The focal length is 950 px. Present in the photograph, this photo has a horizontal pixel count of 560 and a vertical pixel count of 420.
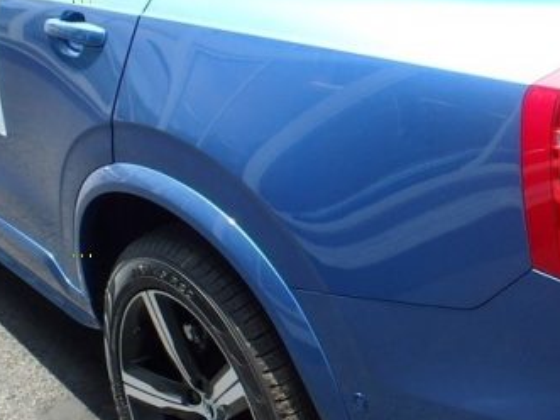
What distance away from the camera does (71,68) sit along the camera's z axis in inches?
91.5

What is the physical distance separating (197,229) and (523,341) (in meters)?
0.77

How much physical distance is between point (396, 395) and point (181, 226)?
71 centimetres

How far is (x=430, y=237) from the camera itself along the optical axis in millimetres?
1494

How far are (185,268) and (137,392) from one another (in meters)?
0.52

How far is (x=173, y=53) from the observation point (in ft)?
6.46

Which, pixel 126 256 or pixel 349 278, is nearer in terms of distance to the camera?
pixel 349 278

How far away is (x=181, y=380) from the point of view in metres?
2.34

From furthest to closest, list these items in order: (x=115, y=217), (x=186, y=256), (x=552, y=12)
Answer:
1. (x=115, y=217)
2. (x=186, y=256)
3. (x=552, y=12)

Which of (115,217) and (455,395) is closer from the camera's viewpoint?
(455,395)

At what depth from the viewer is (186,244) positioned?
6.84 ft

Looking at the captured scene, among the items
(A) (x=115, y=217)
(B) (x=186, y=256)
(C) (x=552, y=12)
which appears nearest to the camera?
(C) (x=552, y=12)

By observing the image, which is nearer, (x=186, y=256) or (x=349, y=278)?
(x=349, y=278)

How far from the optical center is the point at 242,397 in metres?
2.04

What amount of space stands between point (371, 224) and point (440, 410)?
1.09ft

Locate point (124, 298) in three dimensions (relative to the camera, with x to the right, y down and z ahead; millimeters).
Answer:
(-362, 209, 2331)

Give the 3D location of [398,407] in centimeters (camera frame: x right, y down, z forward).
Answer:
(20, 34, 163)

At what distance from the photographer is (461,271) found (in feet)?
4.82

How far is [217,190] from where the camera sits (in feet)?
6.15

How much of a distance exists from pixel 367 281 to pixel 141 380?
3.28ft

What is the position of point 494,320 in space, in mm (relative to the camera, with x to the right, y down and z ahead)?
(332, 172, 1446)

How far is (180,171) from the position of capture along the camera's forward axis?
77.6 inches

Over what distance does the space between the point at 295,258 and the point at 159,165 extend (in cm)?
46
